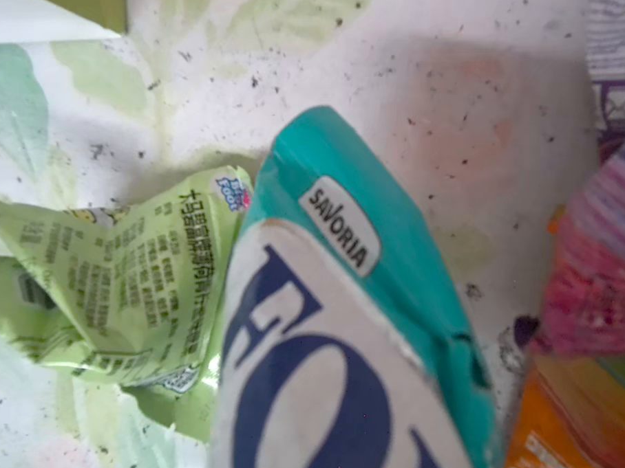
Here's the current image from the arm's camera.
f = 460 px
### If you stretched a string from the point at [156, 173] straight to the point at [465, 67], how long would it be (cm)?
10.9 centimetres

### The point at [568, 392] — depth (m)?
0.122 metres

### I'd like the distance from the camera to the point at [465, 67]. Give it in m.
0.136 metres

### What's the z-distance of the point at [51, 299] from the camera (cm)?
13.6 centimetres

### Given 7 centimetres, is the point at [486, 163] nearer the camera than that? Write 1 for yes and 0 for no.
0

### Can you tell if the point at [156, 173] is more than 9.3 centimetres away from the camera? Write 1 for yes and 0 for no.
1

